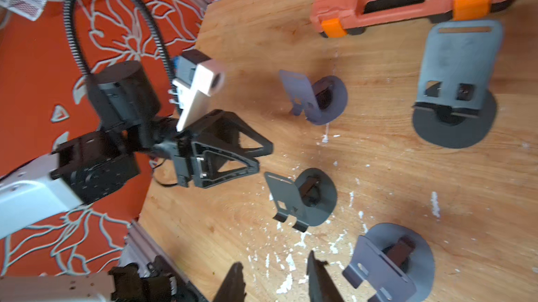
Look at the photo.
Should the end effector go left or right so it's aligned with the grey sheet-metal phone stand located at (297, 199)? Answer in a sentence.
For alignment with the grey sheet-metal phone stand located at (297, 199), the direction of travel is right.
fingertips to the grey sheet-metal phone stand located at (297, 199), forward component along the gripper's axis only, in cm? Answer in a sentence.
The gripper's remaining advance to be level with the grey sheet-metal phone stand located at (297, 199) is 18.4 cm.
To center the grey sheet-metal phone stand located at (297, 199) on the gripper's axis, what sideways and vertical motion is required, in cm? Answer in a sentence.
It's 2.7 cm to the right and 11.5 cm down in the gripper's frame.
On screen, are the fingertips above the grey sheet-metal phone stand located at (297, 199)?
No.
